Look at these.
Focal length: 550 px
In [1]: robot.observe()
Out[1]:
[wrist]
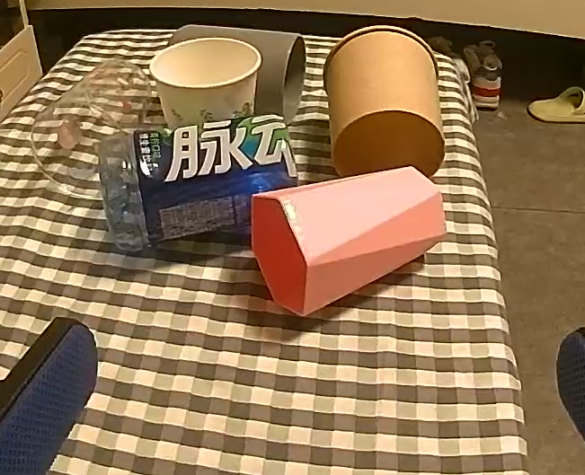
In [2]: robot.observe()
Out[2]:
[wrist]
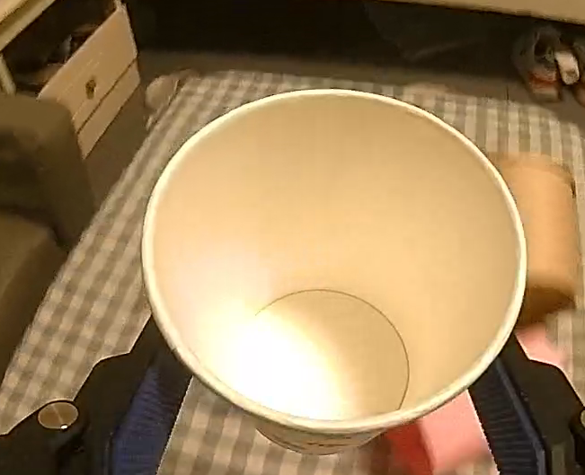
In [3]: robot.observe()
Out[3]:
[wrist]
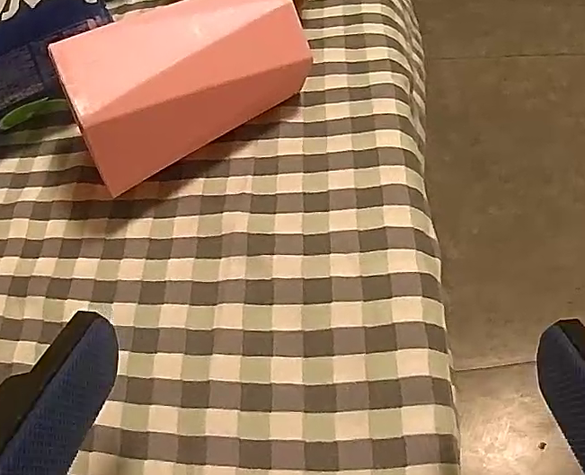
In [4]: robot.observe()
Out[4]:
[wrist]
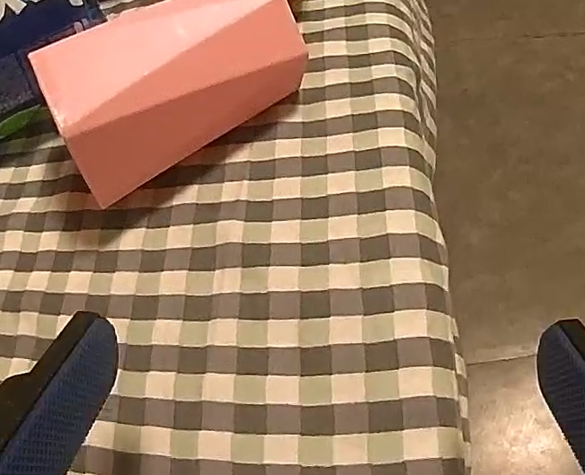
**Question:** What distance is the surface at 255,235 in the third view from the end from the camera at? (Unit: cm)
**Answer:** Maybe 12.2 cm.

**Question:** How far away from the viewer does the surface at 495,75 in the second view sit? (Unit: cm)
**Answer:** 136.9 cm from the camera.

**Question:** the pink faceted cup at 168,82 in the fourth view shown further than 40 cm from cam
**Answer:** No

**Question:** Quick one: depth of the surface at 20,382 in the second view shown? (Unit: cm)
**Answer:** That's 35.4 cm.

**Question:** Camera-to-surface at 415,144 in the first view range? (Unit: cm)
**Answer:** 34.0 cm.

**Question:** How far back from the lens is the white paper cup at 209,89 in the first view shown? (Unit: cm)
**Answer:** 32.5 cm from the camera.

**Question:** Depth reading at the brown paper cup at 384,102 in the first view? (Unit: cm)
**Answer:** I'd say 32.8 cm.

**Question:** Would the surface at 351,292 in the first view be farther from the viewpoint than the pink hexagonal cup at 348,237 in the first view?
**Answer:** Yes

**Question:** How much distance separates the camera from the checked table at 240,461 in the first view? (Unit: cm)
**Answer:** 24.5 cm.

